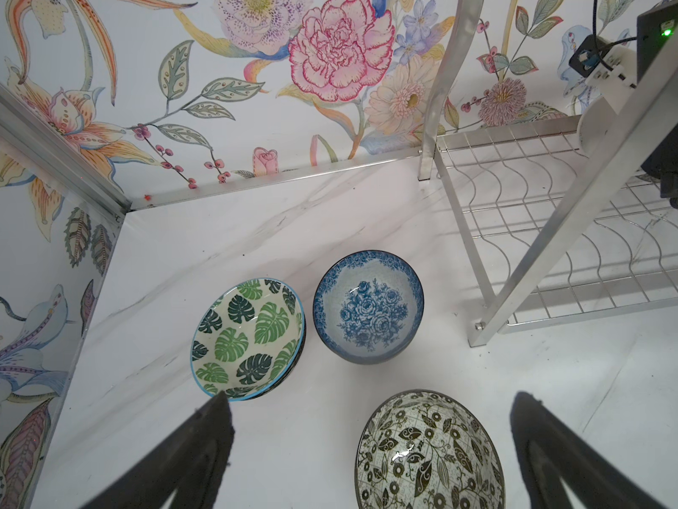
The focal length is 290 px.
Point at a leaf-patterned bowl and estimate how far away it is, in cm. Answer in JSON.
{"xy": [428, 462], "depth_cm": 26.8}
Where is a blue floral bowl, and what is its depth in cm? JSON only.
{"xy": [368, 299], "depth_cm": 34.6}
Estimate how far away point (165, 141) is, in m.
0.454
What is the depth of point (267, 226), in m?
0.448
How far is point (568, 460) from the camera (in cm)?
6.9
